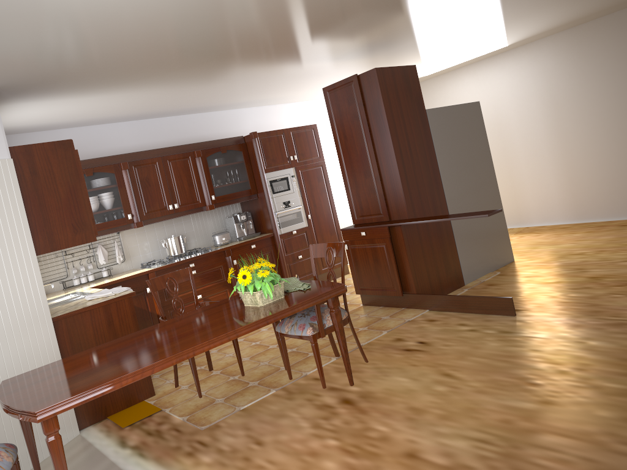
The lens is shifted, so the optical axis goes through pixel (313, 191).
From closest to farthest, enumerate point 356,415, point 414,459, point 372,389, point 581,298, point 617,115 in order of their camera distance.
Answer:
1. point 414,459
2. point 356,415
3. point 372,389
4. point 581,298
5. point 617,115

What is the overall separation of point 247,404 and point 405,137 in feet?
8.84

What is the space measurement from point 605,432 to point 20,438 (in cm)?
324

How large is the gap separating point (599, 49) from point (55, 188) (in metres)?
6.15

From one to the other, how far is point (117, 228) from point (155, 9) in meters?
3.10

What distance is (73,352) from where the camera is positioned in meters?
3.83

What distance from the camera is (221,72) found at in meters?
4.80

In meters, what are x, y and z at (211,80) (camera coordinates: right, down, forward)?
(-0.95, -1.03, 5.02)

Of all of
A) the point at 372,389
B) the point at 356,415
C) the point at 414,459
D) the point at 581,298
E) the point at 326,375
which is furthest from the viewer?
the point at 581,298

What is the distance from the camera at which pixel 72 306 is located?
4070mm

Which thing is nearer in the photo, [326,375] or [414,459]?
[414,459]

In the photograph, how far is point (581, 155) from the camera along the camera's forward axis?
692cm

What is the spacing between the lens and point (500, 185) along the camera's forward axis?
7886mm

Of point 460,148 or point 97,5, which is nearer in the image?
point 97,5

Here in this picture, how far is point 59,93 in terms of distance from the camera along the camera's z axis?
4253 mm

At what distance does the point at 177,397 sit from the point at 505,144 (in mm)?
5709

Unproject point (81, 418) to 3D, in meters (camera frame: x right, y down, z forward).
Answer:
(-1.63, 1.59, 3.81)

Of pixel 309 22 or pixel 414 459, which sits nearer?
pixel 414 459

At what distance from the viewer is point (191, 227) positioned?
6.46 metres

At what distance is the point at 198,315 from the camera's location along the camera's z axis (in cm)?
300

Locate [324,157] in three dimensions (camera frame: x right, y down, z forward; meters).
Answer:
(0.16, -0.50, 7.88)

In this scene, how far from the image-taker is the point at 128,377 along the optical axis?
85.9 inches

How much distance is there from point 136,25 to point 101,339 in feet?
7.43
